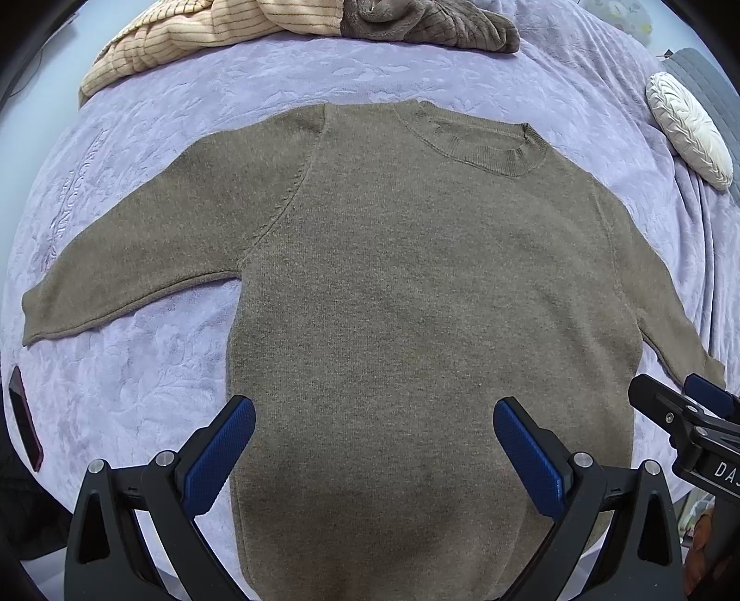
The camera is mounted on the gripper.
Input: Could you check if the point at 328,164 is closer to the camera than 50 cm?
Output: Yes.
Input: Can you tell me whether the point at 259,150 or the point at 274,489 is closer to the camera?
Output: The point at 274,489.
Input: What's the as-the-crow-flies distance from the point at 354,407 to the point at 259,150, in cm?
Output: 25.2 cm.
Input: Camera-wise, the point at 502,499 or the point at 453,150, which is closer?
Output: The point at 502,499.
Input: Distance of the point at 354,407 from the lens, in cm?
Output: 20.1 cm.
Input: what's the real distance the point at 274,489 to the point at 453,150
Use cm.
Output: 34.8 cm.
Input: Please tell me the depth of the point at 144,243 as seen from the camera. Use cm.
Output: 20.9 cm.
